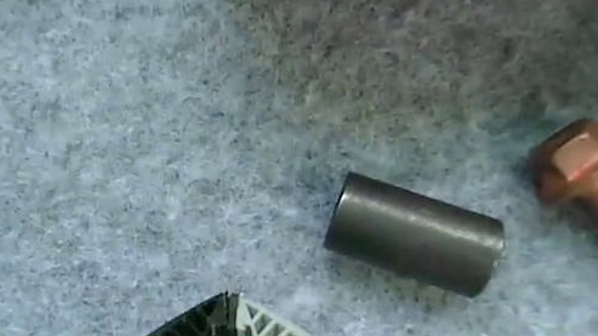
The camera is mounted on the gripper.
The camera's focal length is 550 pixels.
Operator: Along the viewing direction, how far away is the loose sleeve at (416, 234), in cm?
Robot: The loose sleeve at (416, 234) sits about 10 centimetres away.
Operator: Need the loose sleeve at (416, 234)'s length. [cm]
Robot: I'd put the loose sleeve at (416, 234) at 3 centimetres.
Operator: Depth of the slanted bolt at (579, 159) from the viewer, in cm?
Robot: The camera is 10 centimetres from the slanted bolt at (579, 159).
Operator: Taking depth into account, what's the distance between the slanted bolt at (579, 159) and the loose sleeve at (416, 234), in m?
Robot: Estimated: 0.03 metres.
